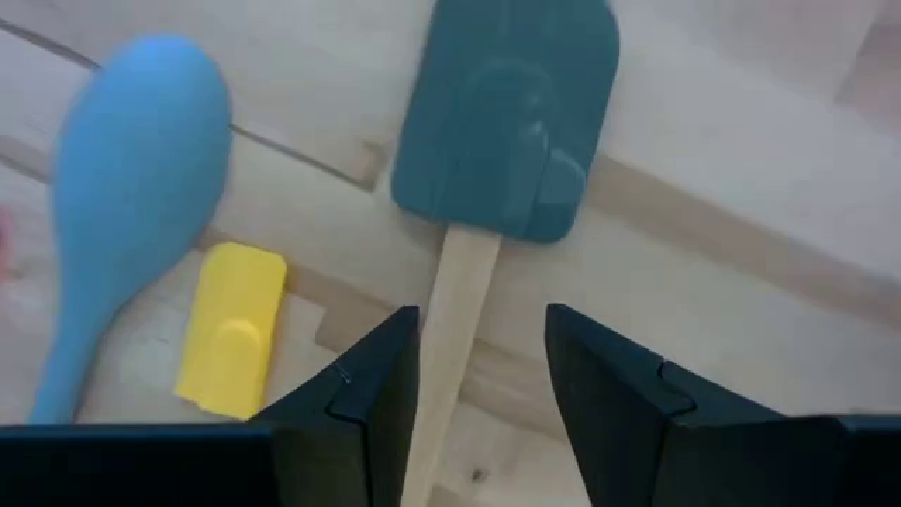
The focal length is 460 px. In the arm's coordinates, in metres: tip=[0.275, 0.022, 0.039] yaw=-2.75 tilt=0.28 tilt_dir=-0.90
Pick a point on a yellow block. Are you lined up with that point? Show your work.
Yellow block: pixel (232, 327)
Spot straight below the gripper: (490, 295)
Gap right in the image ≈ -0.087 m
Gap up in the image ≈ -0.012 m
Image right, in the arm's axes = (cos(yaw), sin(yaw)) = (cos(-2.75), sin(-2.75)) = (-0.924, -0.382)
Image up, in the arm's axes = (-sin(yaw), cos(yaw)) = (0.382, -0.924)
Move = gap right * image right + gap up * image up = -0.087 * (-0.924, -0.382) + (-0.012) * (0.382, -0.924) = (0.076, 0.044) m
Goal = tip + move = (0.275, 0.022) + (0.076, 0.044) = (0.351, 0.066) m
Distance to move = sqrt(0.076^2 + 0.044^2) = 0.088 m
Lined up (within 0.02 m)? 0.088 >= 0.02, so no
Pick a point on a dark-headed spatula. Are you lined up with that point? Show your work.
Dark-headed spatula: pixel (507, 104)
Spot straight below the gripper: (490, 295)
Gap right in the image ≈ 0.005 m
Gap up in the image ≈ 0.062 m
Image right, in the arm's axes = (cos(yaw), sin(yaw)) = (cos(-2.75), sin(-2.75)) = (-0.924, -0.382)
Image up, in the arm's axes = (-sin(yaw), cos(yaw)) = (0.382, -0.924)
Move = gap right * image right + gap up * image up = 0.005 * (-0.924, -0.382) + 0.062 * (0.382, -0.924) = (0.019, -0.059) m
Goal = tip + move = (0.275, 0.022) + (0.019, -0.059) = (0.294, -0.037) m
Distance to move = sqrt(0.019^2 + (-0.059)^2) = 0.062 m
Lined up (within 0.02 m)? 0.062 >= 0.02, so no
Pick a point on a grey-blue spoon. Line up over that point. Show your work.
Grey-blue spoon: pixel (134, 169)
Spot straight below the gripper: (490, 295)
Gap right in the image ≈ -0.119 m
Gap up in the image ≈ 0.042 m
Image right, in the arm's axes = (cos(yaw), sin(yaw)) = (cos(-2.75), sin(-2.75)) = (-0.924, -0.382)
Image up, in the arm's axes = (-sin(yaw), cos(yaw)) = (0.382, -0.924)
Move = gap right * image right + gap up * image up = -0.119 * (-0.924, -0.382) + 0.042 * (0.382, -0.924) = (0.126, 0.007) m
Goal = tip + move = (0.275, 0.022) + (0.126, 0.007) = (0.401, 0.029) m
Distance to move = sqrt(0.126^2 + 0.007^2) = 0.126 m
Lined up before moving (within 0.02 m)? 0.126 >= 0.02, so no
